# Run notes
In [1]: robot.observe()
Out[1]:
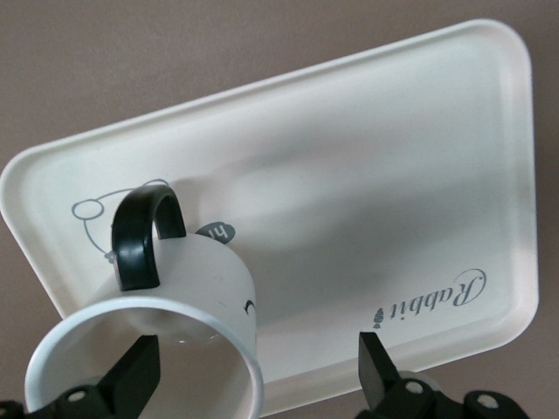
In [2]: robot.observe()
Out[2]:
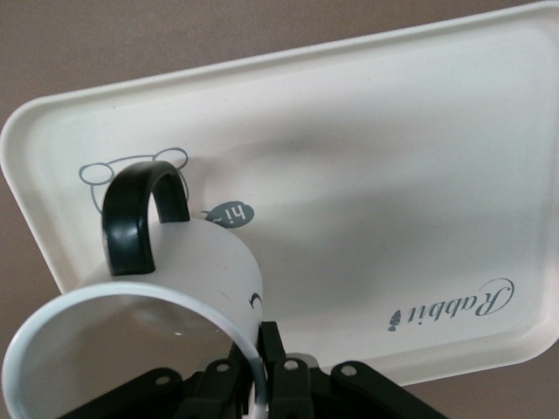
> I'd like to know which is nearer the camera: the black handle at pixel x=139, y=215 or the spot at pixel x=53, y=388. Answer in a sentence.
The black handle at pixel x=139, y=215 and the spot at pixel x=53, y=388 differ in depth, and the closer of them is the black handle at pixel x=139, y=215.
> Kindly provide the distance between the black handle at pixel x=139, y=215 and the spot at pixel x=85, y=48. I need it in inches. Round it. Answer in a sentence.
Measured point to point, the black handle at pixel x=139, y=215 and the spot at pixel x=85, y=48 are 4 inches apart.
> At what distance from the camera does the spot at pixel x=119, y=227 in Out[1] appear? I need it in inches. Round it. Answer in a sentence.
The distance from the camera to the spot at pixel x=119, y=227 in Out[1] is 5 inches.
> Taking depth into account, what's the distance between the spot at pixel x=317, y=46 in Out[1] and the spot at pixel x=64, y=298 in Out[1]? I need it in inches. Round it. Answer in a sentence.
Measured point to point, the spot at pixel x=317, y=46 in Out[1] and the spot at pixel x=64, y=298 in Out[1] are 9 inches apart.
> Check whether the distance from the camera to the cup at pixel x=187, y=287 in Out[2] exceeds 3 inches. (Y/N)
Y.
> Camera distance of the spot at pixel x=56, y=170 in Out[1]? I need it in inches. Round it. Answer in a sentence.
The spot at pixel x=56, y=170 in Out[1] has a depth from the camera of 8 inches.
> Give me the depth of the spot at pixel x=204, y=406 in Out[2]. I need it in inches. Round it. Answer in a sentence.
The spot at pixel x=204, y=406 in Out[2] lies at roughly 4 inches from the camera.
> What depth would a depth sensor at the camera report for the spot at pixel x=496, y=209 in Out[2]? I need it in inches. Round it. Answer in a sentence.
The camera is separated from the spot at pixel x=496, y=209 in Out[2] by 8 inches.
